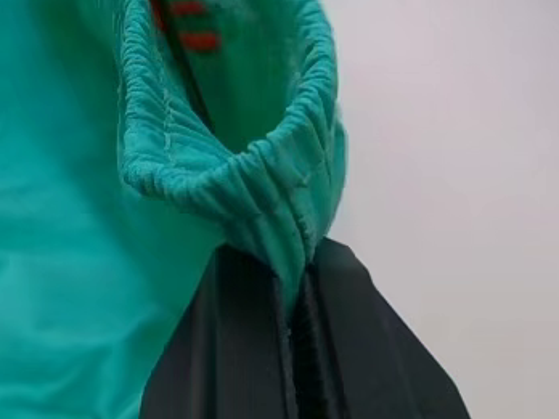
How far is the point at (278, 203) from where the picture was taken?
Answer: 7.8 cm
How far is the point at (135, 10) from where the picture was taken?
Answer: 12.0 cm
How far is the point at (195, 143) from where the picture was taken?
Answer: 10.8 cm
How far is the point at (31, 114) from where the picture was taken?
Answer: 19.6 cm
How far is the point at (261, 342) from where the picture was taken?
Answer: 6.9 cm
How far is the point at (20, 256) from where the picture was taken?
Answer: 16.5 cm
